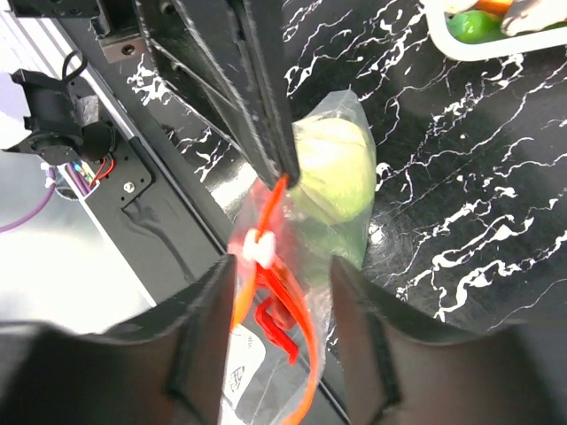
depth at pixel 272,62: 0.126 m.
far object pixel 223,80 vs pixel 376,276: Pixel 376,276.
pixel 422,266 depth (from camera): 0.420 m.
